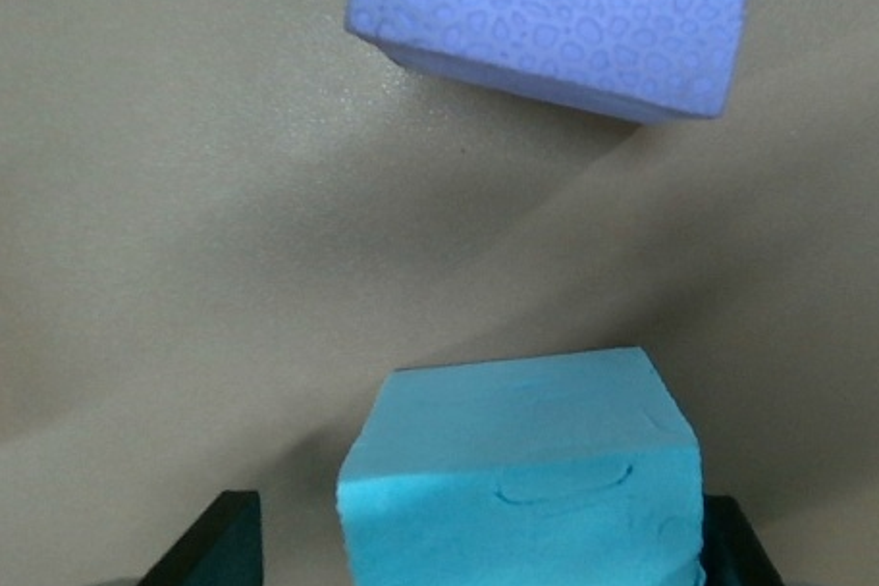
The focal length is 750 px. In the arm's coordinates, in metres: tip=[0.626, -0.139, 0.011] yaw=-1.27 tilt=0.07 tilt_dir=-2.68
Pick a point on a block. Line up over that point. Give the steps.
Block: at (519, 496)
Going straight down, the gripper lands at: (481, 512)
Gap right in the picture ≈ 0.009 m
Gap up in the picture ≈ 0.025 m
Picture right, in the arm's axes = (cos(yaw), sin(yaw)) = (cos(-1.27), sin(-1.27)) = (0.296, -0.955)
Picture up, in the arm's axes = (-sin(yaw), cos(yaw)) = (0.955, 0.296)
Move = gap right × picture right + gap up × picture up = 0.009 × (0.296, -0.955) + 0.025 × (0.955, 0.296) = (0.027, -0.001) m
New position = tip + move = (0.626, -0.139) + (0.027, -0.001) = (0.653, -0.140) m
Length of the move = √(0.027² + (-0.001)²) = 0.027 m
Lined up before moving (within 0.02 m)? 0.027 ≥ 0.02, so no
